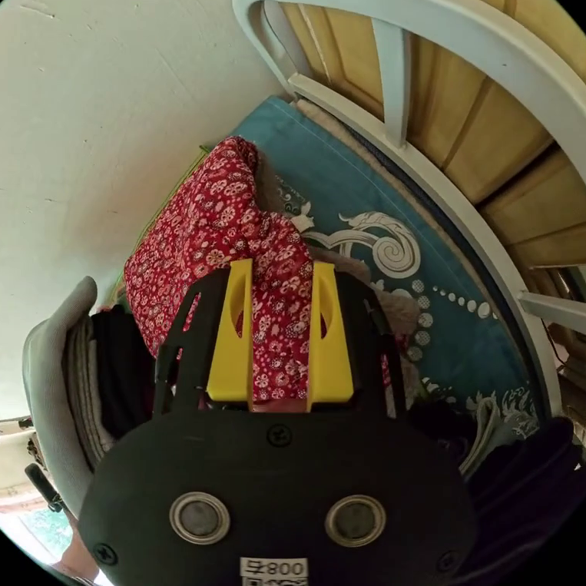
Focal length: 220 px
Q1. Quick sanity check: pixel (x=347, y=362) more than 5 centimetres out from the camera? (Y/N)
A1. Y

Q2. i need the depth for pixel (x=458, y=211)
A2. 24.5 centimetres

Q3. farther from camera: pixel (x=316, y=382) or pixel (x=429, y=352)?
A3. Pixel (x=429, y=352)

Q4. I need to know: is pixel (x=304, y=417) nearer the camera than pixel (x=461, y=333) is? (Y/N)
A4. Y

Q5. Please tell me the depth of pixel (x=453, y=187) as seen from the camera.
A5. 24.3 centimetres

